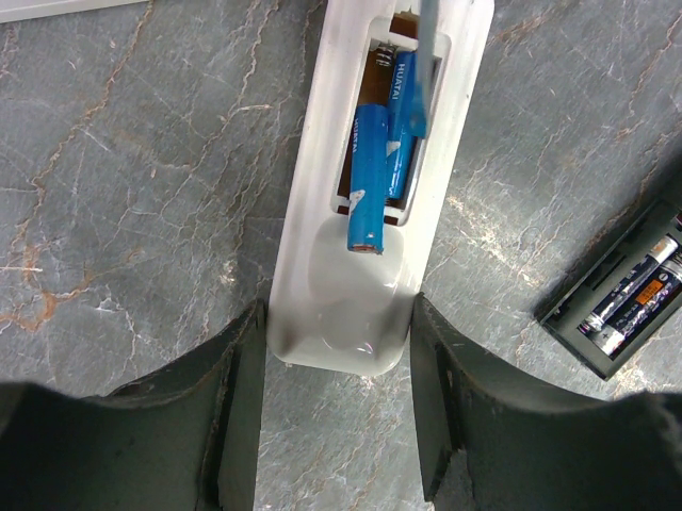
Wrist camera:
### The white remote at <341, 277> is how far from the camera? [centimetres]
Around 13.3 cm

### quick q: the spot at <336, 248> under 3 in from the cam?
Nope

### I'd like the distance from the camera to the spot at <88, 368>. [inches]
Around 5.9 in

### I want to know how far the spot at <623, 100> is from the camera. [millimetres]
Around 149 mm

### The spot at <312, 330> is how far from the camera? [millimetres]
Around 137 mm

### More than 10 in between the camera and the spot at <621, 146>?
Nope

